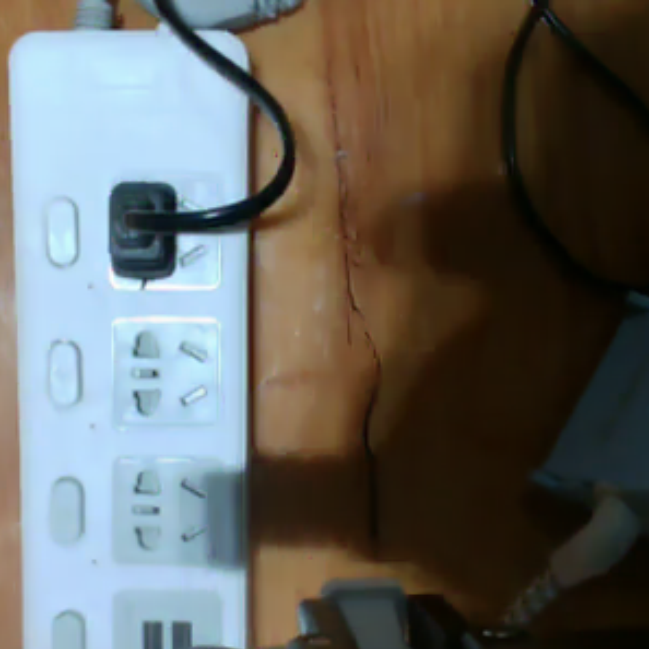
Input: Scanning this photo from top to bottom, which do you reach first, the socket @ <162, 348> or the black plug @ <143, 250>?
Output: the black plug
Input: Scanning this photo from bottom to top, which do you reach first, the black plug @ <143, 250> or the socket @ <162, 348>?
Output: the socket
